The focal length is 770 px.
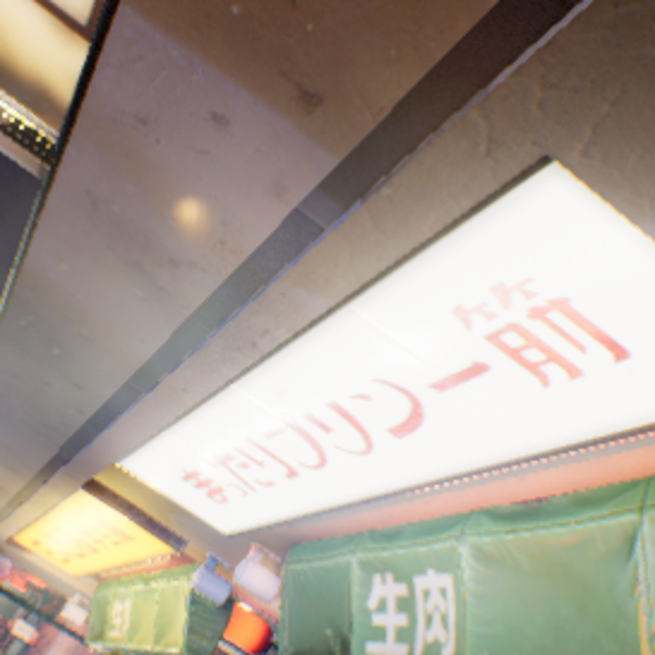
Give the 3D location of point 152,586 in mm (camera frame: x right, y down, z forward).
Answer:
(-2454, 3605, 10225)

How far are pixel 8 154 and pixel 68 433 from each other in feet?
8.93

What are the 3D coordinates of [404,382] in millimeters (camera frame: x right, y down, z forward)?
(361, 289, 3960)

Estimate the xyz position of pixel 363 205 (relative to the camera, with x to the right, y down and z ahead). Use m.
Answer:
(0.11, -0.45, 2.92)

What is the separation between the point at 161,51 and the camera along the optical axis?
107 inches

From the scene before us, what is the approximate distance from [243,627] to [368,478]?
19.1ft

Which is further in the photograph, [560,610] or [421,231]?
[560,610]

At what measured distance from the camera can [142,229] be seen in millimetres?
3603

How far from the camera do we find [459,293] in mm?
3286

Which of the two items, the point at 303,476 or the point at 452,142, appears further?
the point at 303,476

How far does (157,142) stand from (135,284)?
3.68 feet

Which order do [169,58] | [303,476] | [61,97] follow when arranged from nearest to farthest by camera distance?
[169,58]
[61,97]
[303,476]

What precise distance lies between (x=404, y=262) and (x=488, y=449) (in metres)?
1.36

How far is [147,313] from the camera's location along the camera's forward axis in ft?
13.8

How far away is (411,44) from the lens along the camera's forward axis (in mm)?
2344

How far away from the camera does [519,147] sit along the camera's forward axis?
2485 millimetres

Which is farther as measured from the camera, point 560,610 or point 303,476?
point 303,476

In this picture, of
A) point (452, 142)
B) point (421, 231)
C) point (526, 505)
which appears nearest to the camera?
point (452, 142)

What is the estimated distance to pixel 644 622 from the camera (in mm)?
3745

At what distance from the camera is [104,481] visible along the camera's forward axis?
817cm

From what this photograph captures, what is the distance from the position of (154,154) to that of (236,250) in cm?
56

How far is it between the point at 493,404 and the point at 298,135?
1715 millimetres

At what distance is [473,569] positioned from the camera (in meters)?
4.84
